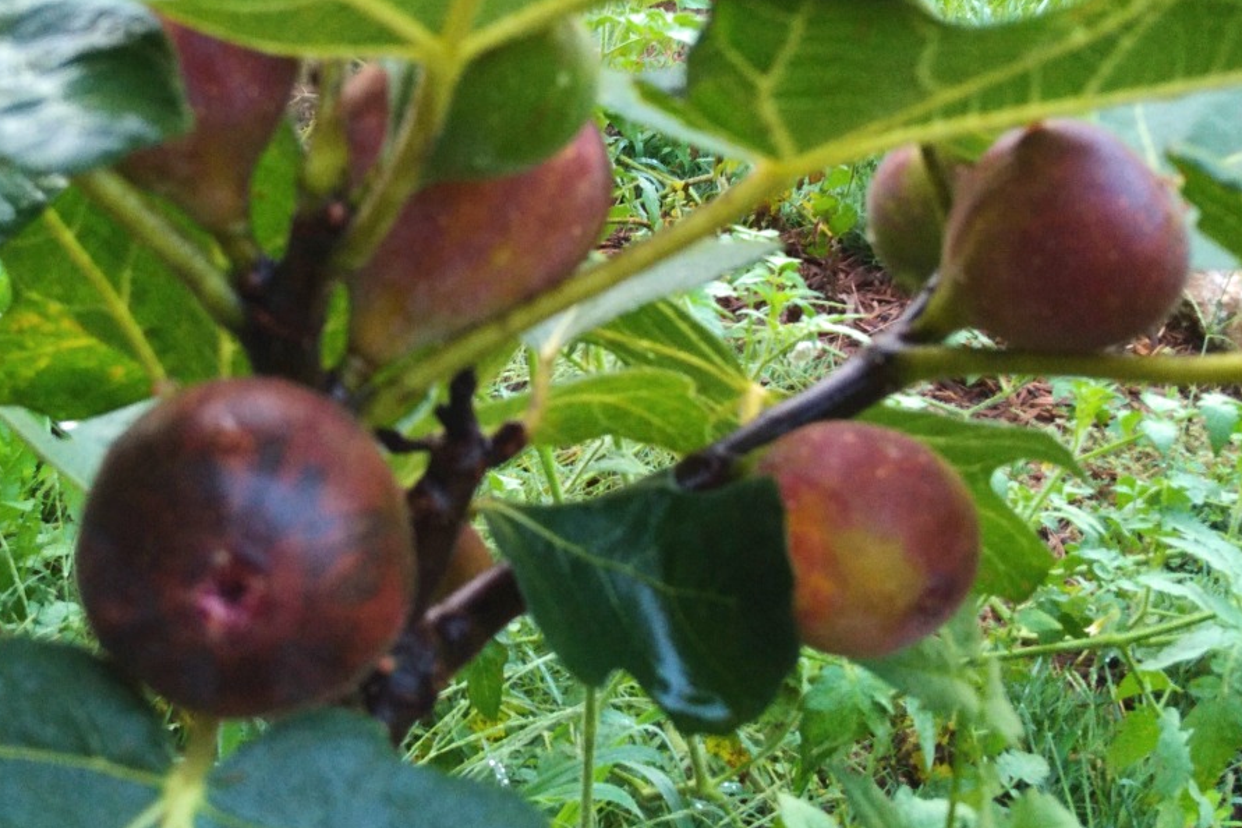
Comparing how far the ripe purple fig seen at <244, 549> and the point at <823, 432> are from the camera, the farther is the point at <823, 432>.
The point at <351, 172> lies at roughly 16.0 in from the camera.
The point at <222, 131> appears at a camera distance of 15.2 in.
